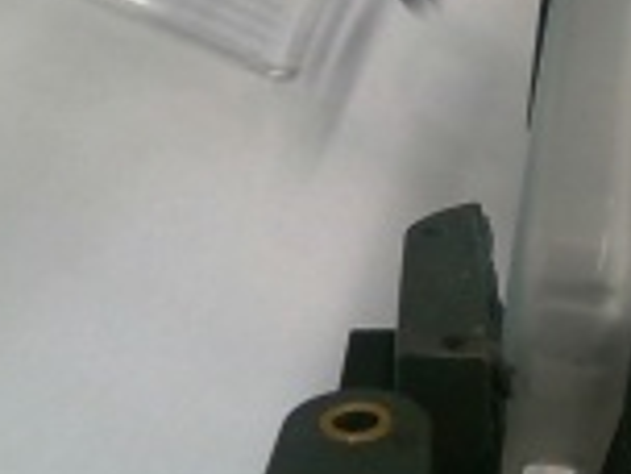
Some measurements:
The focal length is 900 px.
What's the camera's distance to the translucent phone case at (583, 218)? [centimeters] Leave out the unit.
7.9
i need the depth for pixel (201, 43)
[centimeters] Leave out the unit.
31.6
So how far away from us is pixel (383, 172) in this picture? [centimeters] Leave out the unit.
31.0
